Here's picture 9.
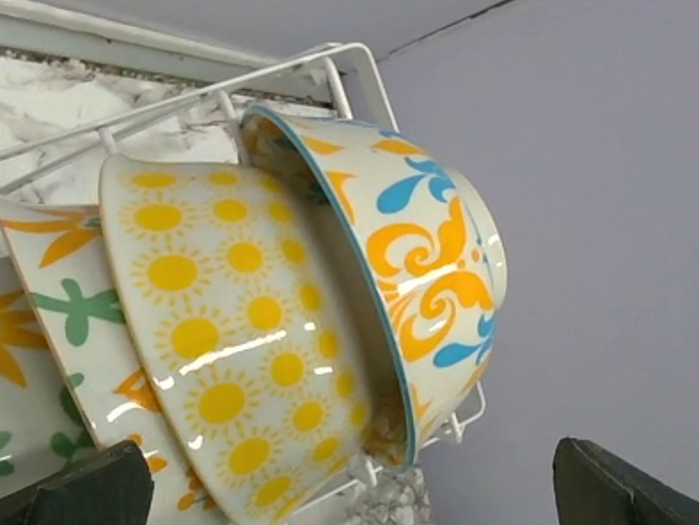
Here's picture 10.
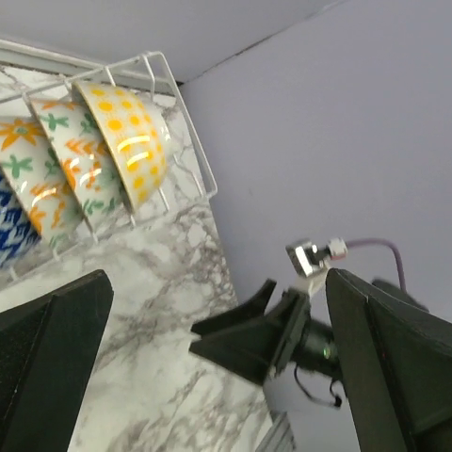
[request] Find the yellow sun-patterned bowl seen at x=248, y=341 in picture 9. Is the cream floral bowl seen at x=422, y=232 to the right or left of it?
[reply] Right
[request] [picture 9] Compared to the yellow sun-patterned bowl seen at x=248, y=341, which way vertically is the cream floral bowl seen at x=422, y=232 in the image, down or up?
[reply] Up
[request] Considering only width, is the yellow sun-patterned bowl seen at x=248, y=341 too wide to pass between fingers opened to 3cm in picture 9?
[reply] Yes
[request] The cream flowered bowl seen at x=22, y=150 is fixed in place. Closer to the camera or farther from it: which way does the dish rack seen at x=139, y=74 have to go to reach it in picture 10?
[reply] Closer
